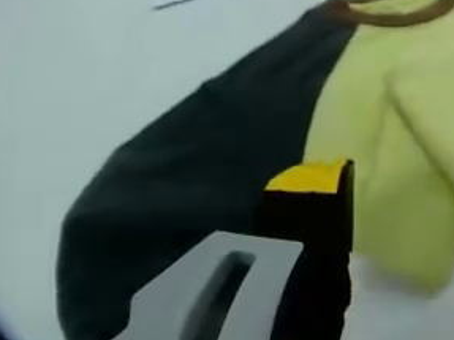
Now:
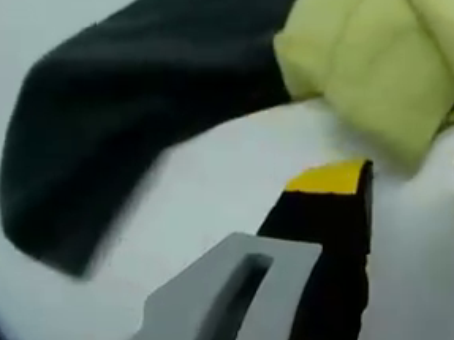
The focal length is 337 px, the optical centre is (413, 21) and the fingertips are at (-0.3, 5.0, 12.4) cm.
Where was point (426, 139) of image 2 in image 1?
[446, 268]
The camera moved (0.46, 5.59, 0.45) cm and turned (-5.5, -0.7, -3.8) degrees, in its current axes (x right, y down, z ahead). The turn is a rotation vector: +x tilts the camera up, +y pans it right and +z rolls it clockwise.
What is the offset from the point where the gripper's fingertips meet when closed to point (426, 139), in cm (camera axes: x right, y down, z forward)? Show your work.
Match in image 1: (446, 268)
Lens distortion: too large to triangulate
Depth by eye ≈ 13.4 cm
Right of the camera ≈ 0.5 cm
Down from the camera ≈ 4.9 cm
Offset = (right, down, depth) - fingertips = (0.5, 4.9, 13.4) - (-0.3, 5.0, 12.4) = (0.8, -0.1, 1.0) cm
Is that point where the fingertips would close? maybe
